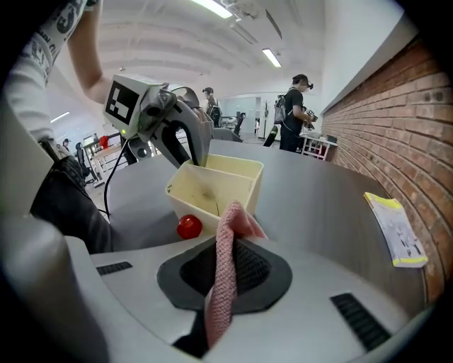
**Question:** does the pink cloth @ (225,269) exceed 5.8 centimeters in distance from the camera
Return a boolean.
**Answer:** true

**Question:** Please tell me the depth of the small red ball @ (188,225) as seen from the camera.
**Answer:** 13.3 centimeters

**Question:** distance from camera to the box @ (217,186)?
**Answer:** 16.9 centimeters

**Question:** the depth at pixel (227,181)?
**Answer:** 15.9 centimeters

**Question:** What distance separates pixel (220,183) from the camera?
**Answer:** 16.5 centimeters

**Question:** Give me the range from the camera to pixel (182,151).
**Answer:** 18.1 centimeters

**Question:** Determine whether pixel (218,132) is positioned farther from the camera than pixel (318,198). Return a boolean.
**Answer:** true

